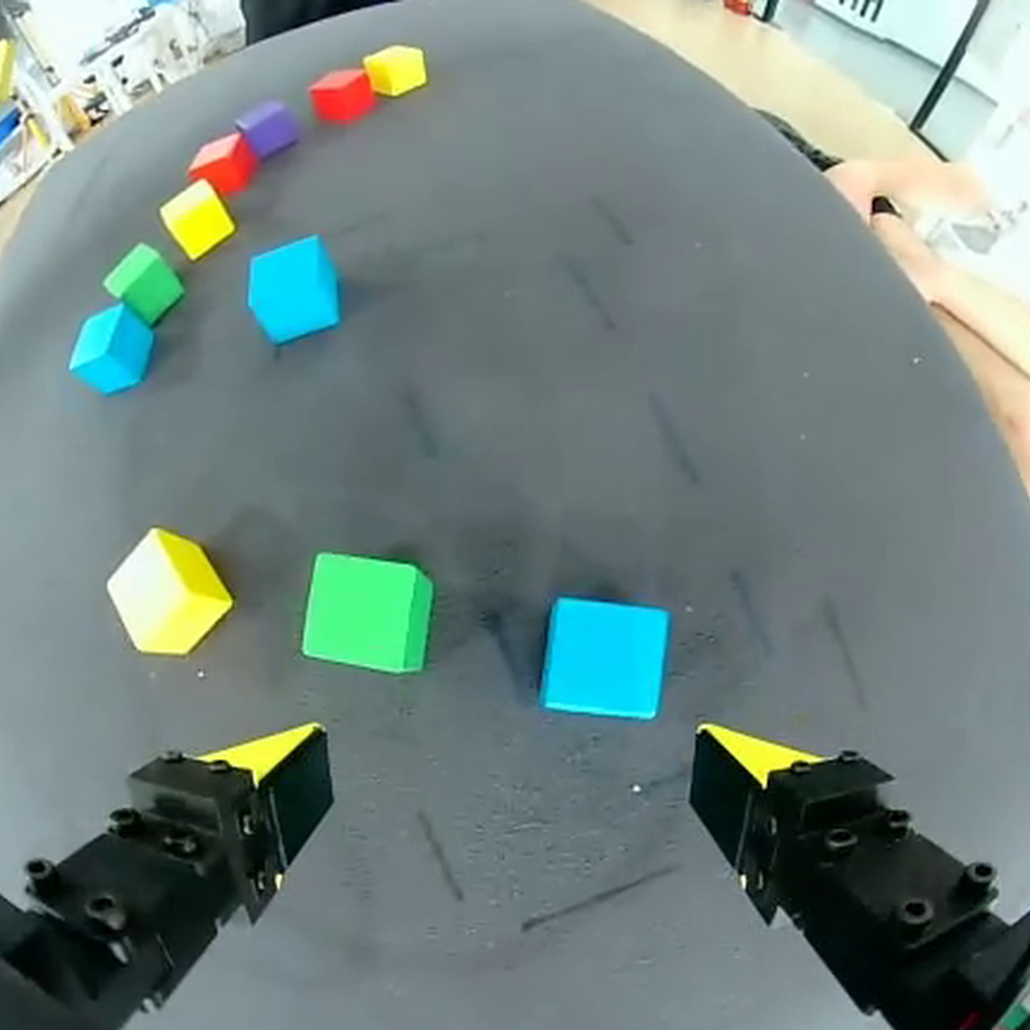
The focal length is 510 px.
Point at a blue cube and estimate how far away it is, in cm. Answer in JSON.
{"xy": [603, 655], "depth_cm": 13.0}
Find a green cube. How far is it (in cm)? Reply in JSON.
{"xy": [366, 610], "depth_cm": 13.1}
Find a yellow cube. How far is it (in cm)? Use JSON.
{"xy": [166, 591], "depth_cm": 13.0}
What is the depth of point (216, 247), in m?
0.197
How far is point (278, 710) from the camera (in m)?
0.152
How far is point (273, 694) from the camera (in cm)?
15.3
